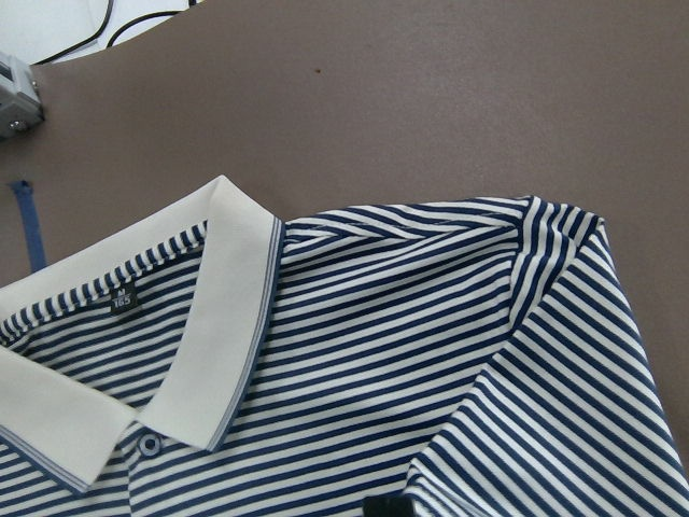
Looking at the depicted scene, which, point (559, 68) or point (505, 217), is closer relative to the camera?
point (505, 217)

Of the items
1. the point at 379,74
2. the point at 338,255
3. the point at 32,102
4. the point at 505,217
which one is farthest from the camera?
the point at 32,102

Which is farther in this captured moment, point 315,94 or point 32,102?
point 32,102

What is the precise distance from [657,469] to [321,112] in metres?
0.215

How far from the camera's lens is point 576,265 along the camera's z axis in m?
0.202

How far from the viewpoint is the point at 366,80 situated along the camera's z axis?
0.855ft

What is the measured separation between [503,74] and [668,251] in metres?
0.111

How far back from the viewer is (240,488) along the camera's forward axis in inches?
8.84

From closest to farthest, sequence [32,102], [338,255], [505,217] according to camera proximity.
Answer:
[505,217]
[338,255]
[32,102]

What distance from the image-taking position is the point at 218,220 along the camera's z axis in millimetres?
246

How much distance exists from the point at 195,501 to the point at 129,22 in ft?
1.312

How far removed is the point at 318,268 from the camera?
0.241 m

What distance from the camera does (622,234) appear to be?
218mm

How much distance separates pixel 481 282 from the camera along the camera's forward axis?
220mm

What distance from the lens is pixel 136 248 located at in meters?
0.260

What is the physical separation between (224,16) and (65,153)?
12.3 centimetres

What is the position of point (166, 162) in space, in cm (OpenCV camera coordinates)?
(-10.0, -5.3, 27.7)

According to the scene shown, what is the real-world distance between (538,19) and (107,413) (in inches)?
11.30

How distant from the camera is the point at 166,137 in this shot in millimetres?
280

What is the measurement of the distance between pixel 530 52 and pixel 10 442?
0.320 metres

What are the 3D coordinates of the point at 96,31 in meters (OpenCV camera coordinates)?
(-0.226, -0.204, 0.450)

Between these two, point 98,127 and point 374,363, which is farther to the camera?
point 98,127

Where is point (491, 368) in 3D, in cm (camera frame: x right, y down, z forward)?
(6.0, 4.6, 20.7)
